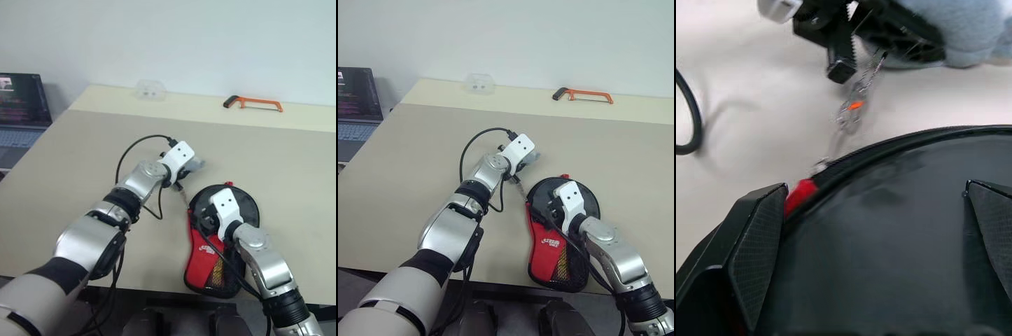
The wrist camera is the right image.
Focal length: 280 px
Operator: Check whether the distance from the camera to point (680, 151) is below 30 cm. True or false?
Robot: True.
Operator: Along the viewing direction, how far away is point (688, 150)?
Robot: 14.2 cm.
Operator: Q: distance between point (933, 36) and point (680, 151)?
Robot: 14.9 cm.
Operator: Tell me how far into the scene point (842, 240) sits, measured from the camera.
Robot: 9.7 cm.
Operator: which one closer to camera, point (918, 155) or point (926, 53)?
Robot: Point (918, 155).
